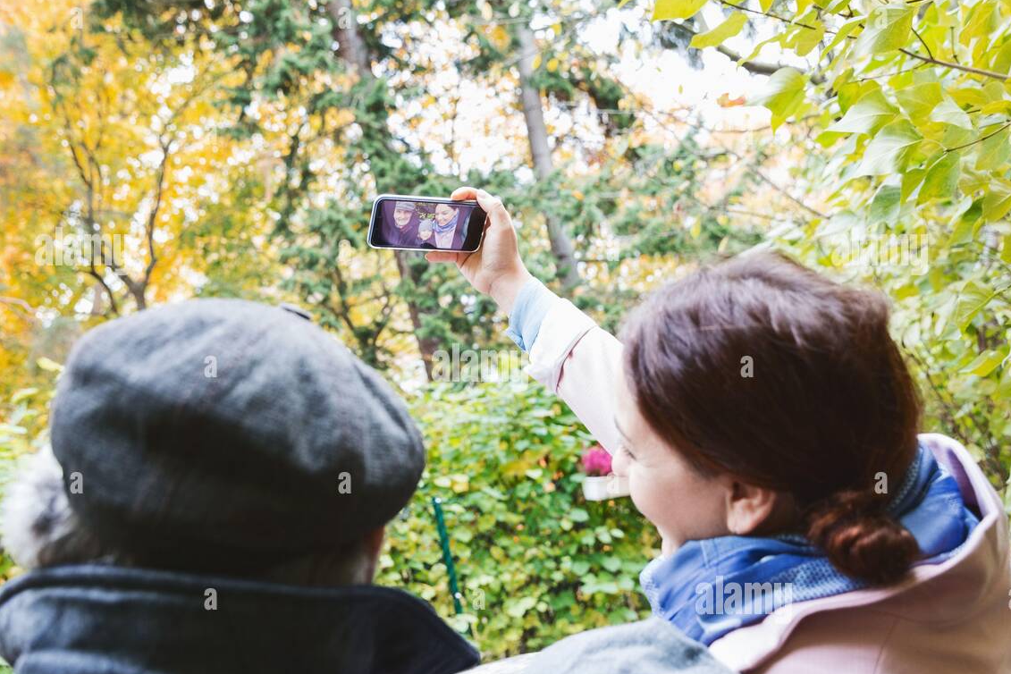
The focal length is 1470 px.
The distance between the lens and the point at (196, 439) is 98.1 centimetres.
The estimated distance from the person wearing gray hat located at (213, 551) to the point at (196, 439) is 7.8 centimetres.
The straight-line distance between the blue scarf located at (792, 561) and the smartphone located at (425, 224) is 74.9 centimetres.
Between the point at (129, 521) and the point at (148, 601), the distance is 5.5 centimetres.
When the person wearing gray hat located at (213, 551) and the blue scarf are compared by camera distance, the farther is the blue scarf.
